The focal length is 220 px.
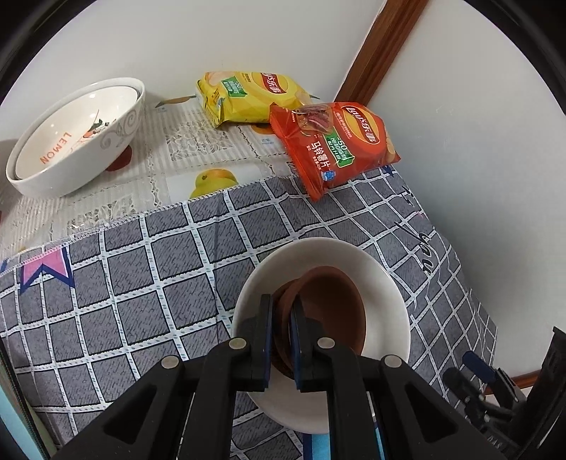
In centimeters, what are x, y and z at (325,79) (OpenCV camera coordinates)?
(10.5, -37.4, 37.6)

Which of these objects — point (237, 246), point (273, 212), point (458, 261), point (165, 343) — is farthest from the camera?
point (458, 261)

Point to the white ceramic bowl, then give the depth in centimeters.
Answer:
[382,283], 14.4 centimeters

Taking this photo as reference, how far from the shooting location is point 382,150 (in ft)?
0.820

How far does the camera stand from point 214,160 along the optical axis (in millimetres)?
221

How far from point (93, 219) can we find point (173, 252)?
0.092 metres

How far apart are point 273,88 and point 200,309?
0.300 metres

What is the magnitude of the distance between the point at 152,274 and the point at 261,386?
129 mm

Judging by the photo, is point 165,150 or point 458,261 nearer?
point 165,150

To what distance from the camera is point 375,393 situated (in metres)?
0.060

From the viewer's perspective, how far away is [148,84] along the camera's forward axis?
8.57 inches

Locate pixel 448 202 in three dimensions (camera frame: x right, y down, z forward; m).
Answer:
(0.355, -0.092, 0.347)

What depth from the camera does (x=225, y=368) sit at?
0.208 feet

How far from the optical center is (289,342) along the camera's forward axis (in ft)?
0.341

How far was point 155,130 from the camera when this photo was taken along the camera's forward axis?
0.221 m

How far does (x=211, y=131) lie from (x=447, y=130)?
0.430m

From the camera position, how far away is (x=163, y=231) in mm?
164

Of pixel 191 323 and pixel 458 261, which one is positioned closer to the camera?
pixel 191 323
